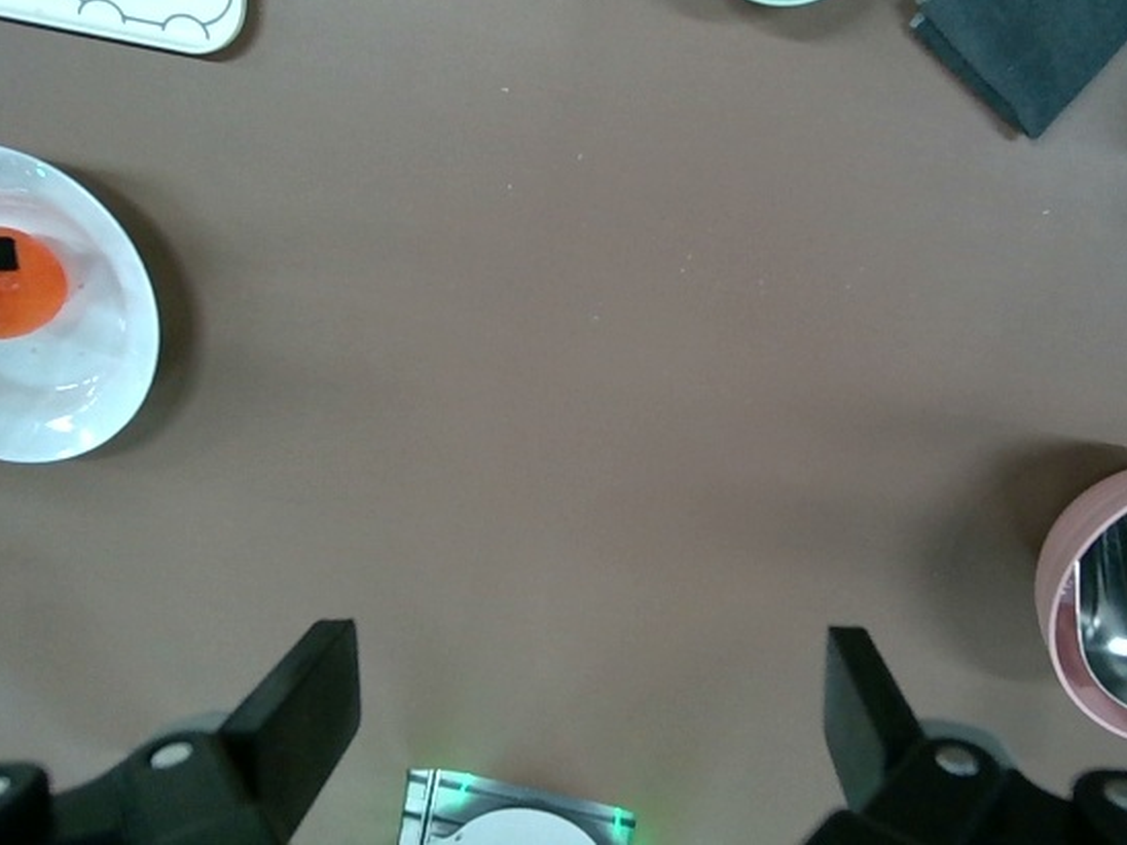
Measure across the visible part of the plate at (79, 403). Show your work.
Physical span ≈ 19.8 cm
Opposite edges: (74, 181), (74, 457)
Apparent span = 457 − 181 = 276 px
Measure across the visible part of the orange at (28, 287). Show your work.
Physical span ≈ 6.6 cm
Opposite edges: (28, 235), (28, 332)
Apparent span = 332 − 235 = 97 px
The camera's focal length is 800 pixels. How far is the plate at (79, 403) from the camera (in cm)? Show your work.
Depth = focal length × physical span ÷ apparent span = 800 × 19.8 ÷ 276 = 57.4 cm
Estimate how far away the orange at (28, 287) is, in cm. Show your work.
Depth = focal length × physical span ÷ apparent span = 800 × 6.6 ÷ 97 = 54.4 cm
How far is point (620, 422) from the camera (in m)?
0.585
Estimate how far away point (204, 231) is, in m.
0.560
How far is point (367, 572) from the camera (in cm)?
62.5
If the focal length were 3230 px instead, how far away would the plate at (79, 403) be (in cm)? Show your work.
Depth = focal length × physical span ÷ apparent span = 3230 × 19.8 ÷ 276 = 231.7 cm
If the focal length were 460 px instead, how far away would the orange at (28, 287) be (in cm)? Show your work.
Depth = focal length × physical span ÷ apparent span = 460 × 6.6 ÷ 97 = 31.3 cm
